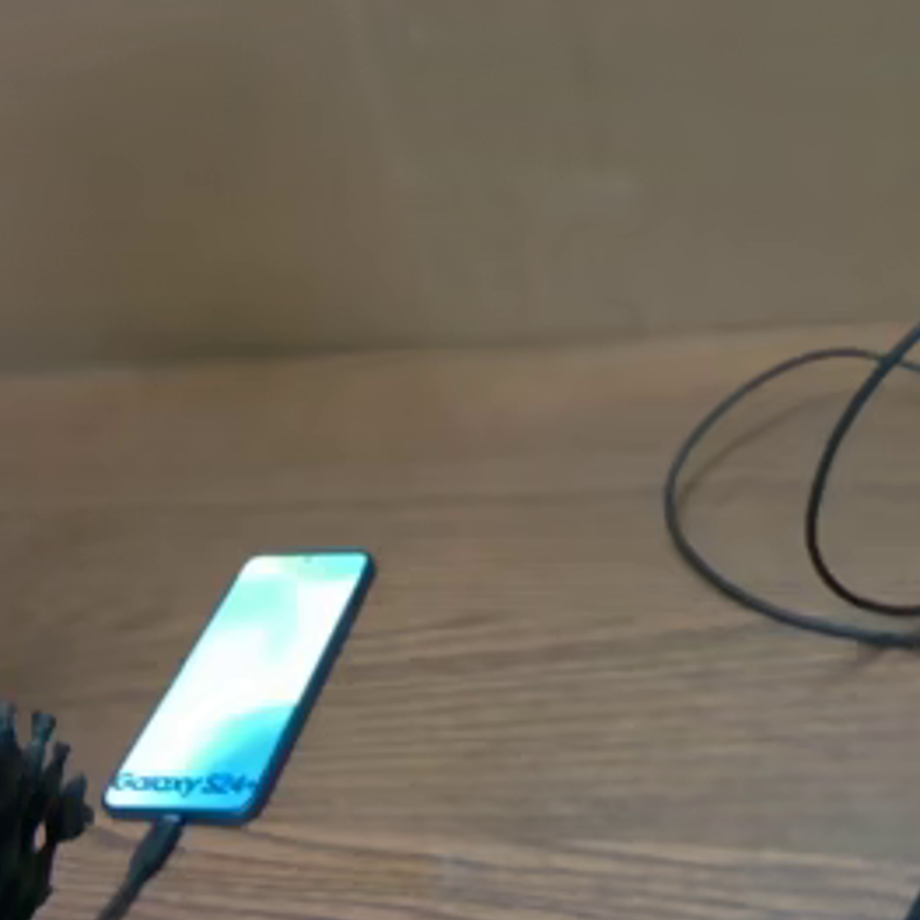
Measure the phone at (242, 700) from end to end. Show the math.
Actual size ~ 15.0 cm
Edge pixels: (175, 812), (332, 555)
Apparent size = sqrt((332 - 175)**2 + (812 - 555)**2) = 301 px
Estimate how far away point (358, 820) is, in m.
0.467
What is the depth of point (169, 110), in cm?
73.9
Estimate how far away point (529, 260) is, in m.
0.747
